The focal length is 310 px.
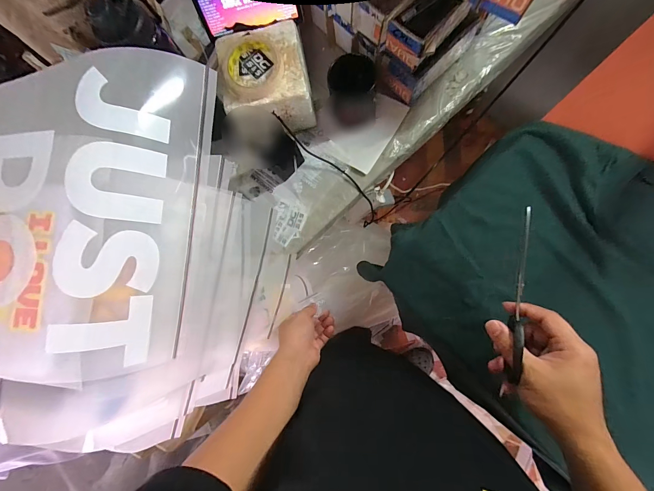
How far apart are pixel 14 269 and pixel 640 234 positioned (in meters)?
0.711

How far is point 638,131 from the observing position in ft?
1.380

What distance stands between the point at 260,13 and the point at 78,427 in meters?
0.620

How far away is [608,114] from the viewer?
424 millimetres

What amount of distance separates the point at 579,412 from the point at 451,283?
17.9 centimetres

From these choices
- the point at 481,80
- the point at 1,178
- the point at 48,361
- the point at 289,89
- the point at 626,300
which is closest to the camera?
the point at 48,361

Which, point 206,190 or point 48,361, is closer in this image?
point 48,361

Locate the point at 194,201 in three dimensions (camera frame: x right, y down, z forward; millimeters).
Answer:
(-172, -57, 395)

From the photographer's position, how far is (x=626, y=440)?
1.177ft

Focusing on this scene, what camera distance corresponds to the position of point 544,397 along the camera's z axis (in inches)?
11.42

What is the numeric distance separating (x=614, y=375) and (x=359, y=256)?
462mm

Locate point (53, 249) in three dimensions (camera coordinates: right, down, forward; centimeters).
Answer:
(-28.3, 0.4, 31.6)

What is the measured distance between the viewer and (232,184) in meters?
0.599

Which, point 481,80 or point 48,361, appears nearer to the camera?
point 48,361

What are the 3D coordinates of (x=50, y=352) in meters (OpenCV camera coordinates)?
(-0.277, 0.107, 0.305)

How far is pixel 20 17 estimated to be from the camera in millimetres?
822

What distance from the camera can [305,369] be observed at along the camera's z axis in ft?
1.459

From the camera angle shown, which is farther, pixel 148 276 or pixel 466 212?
pixel 466 212

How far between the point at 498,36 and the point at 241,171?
0.545 meters

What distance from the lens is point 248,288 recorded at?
48.7 cm

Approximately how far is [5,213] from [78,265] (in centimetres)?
10.9

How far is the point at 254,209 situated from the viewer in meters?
0.469

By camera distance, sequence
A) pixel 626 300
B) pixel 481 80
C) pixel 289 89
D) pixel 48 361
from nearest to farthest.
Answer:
pixel 48 361 < pixel 626 300 < pixel 289 89 < pixel 481 80
